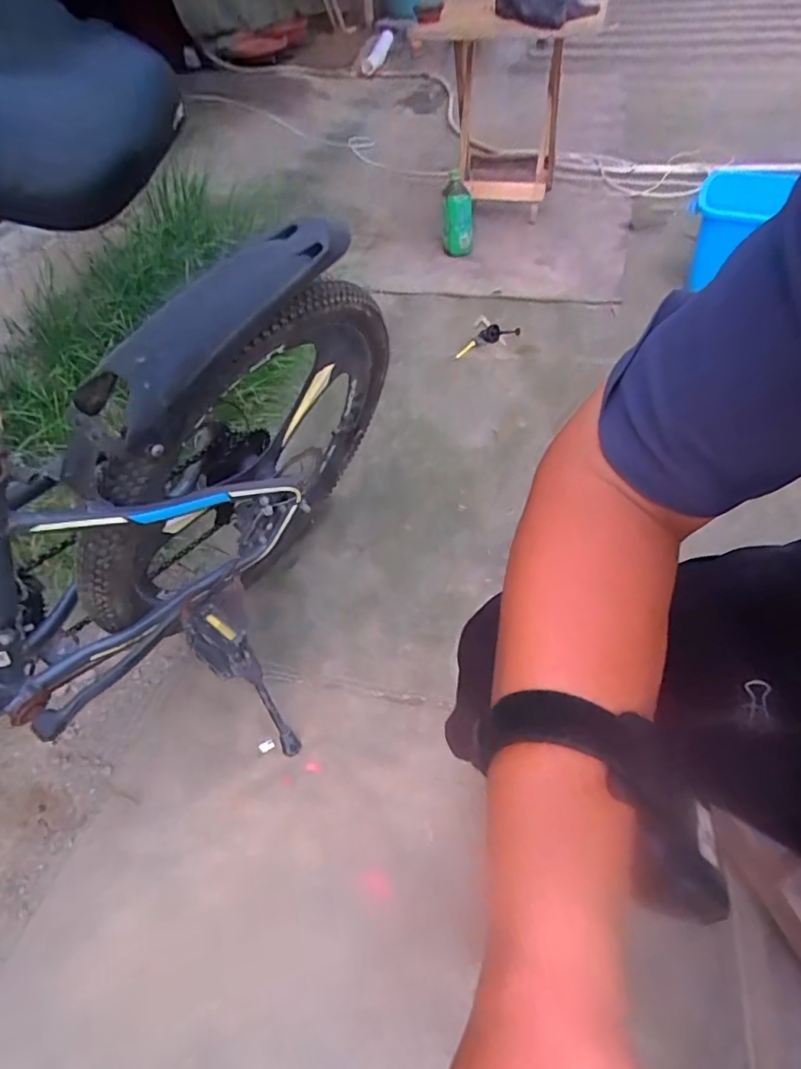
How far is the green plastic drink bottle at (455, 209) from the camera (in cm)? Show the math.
Endpoints: (456, 172), (457, 257)
Physical span ≈ 23.3 cm
Apparent span = √((457 − 456)² + (257 − 172)²) = 85 px
Focal length ≈ 590 px
Distance = focal length × physical span / apparent span = 590 × 23.3 / 85 = 161.7 cm
